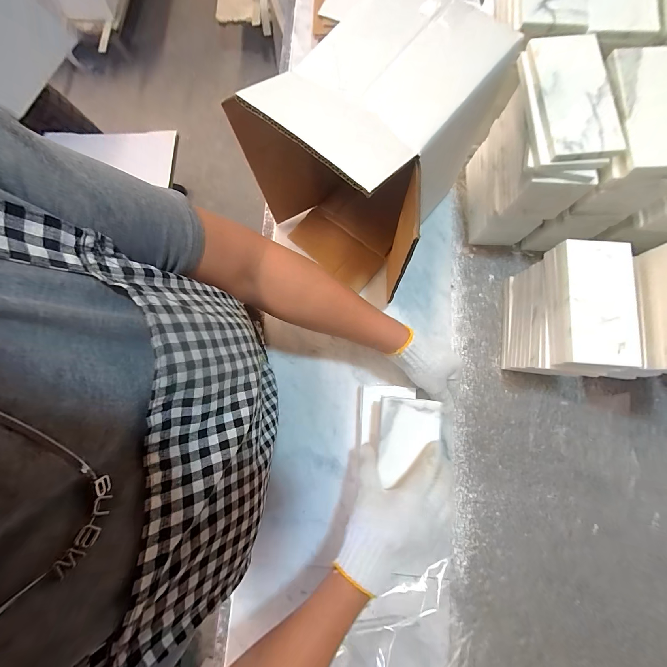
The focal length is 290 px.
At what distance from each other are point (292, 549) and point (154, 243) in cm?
44.6

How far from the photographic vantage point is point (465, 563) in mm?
423

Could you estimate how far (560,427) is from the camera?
0.45 m

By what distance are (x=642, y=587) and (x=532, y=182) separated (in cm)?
57.5

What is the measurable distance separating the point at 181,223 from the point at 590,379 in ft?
1.96

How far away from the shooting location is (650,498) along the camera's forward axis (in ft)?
1.34

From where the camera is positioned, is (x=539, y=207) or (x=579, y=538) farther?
(x=579, y=538)

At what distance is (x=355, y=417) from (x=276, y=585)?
26.3 cm

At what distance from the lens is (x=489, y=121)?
46.8 centimetres

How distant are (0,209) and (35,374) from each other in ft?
0.25

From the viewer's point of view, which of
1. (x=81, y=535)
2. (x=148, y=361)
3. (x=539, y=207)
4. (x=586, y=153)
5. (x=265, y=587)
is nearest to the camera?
(x=81, y=535)

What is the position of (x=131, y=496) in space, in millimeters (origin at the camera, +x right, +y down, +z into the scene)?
(-109, 88, 158)

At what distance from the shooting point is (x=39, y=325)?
0.14m

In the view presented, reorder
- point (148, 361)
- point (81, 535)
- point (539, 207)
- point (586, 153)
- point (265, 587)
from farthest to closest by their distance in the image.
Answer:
point (265, 587)
point (539, 207)
point (586, 153)
point (148, 361)
point (81, 535)

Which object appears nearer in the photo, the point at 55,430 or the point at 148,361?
the point at 55,430

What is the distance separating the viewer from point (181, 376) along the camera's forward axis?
0.18 meters

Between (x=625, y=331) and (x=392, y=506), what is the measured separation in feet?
1.09

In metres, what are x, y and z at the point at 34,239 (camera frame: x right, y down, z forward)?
(-0.144, -0.045, 0.141)

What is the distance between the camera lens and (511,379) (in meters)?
0.47

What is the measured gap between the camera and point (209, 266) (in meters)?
0.26

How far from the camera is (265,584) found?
425 mm

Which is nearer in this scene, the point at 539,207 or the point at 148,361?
the point at 148,361

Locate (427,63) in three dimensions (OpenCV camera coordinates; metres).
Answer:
(0.091, -0.260, 0.282)
